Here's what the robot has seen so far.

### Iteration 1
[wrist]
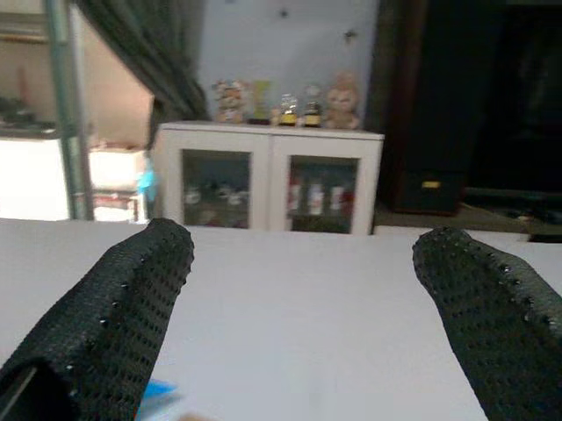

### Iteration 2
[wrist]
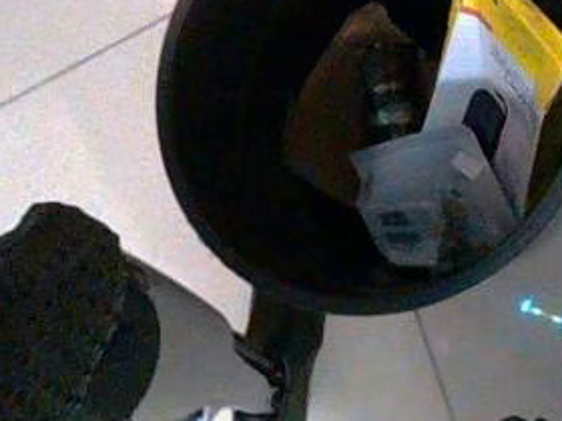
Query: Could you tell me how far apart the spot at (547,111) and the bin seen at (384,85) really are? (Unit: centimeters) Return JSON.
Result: {"estimate_cm": 12.7}
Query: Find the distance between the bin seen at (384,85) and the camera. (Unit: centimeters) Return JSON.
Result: {"estimate_cm": 58.1}
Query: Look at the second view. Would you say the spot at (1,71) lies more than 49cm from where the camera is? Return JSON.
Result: {"estimate": true}
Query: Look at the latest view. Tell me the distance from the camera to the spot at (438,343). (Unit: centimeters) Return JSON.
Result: {"estimate_cm": 62.8}
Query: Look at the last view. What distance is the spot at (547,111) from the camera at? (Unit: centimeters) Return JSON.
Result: {"estimate_cm": 50.1}
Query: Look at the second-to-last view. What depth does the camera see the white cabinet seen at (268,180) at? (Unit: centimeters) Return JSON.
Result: {"estimate_cm": 110.2}
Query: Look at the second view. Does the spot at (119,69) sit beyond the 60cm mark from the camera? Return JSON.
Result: {"estimate": true}
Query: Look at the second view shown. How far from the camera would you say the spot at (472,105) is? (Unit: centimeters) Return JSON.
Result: {"estimate_cm": 53.1}
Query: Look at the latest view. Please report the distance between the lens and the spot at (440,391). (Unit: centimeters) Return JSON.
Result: {"estimate_cm": 62.9}
